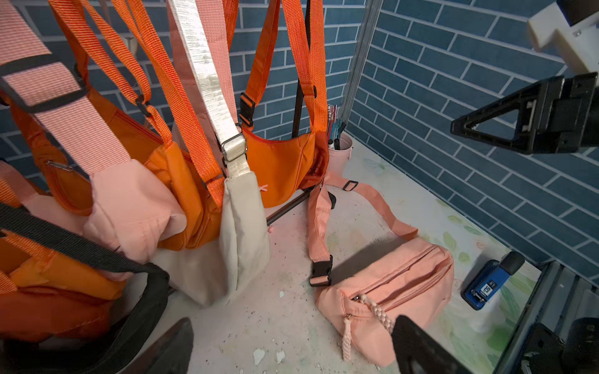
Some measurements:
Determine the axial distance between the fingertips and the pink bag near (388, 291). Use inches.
7.5in.
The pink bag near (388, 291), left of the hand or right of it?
Right.
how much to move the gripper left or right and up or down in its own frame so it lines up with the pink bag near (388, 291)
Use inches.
Right: 6.4in, down: 8.0in.
